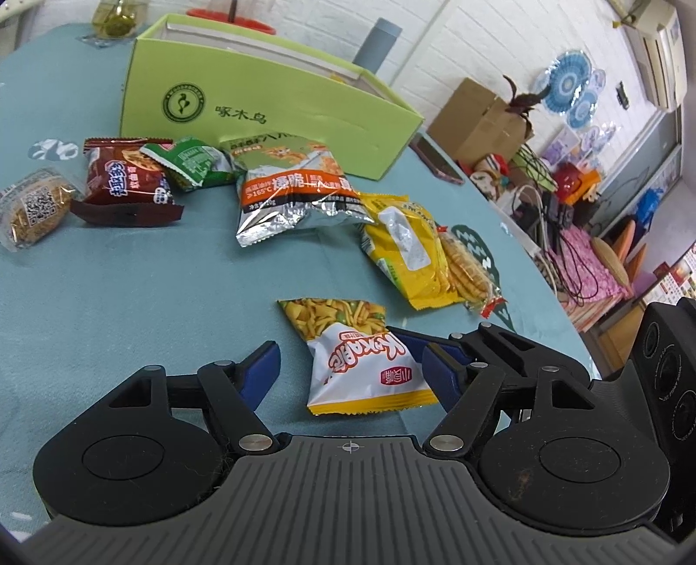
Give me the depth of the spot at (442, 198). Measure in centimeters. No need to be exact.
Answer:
Somewhere near 44 cm.
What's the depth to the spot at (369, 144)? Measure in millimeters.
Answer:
Approximately 313 mm.
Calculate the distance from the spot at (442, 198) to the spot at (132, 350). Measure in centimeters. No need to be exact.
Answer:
Best guess: 41 cm.
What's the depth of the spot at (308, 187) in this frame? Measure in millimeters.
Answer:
Looks like 202 mm.
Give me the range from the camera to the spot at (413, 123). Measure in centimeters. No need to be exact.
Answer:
About 31 cm from the camera.
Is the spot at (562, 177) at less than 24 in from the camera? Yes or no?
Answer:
No
